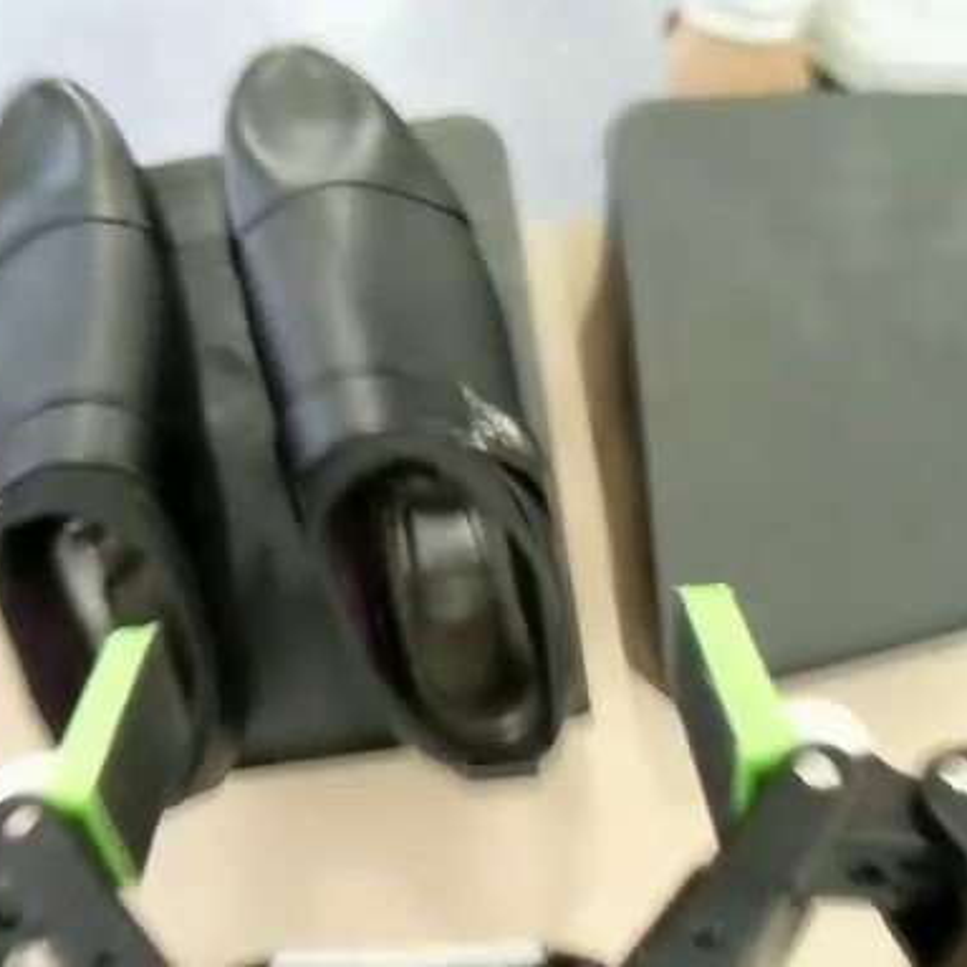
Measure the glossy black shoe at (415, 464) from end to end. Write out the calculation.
Real size ≈ 27.2 cm
Edge pixels: (299, 49), (501, 769)
Size in the image = √((501 - 299)² + (769 - 49)²) = 748 px
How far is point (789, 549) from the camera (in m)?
0.353
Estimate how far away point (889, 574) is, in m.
0.353
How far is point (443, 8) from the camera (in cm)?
154.4
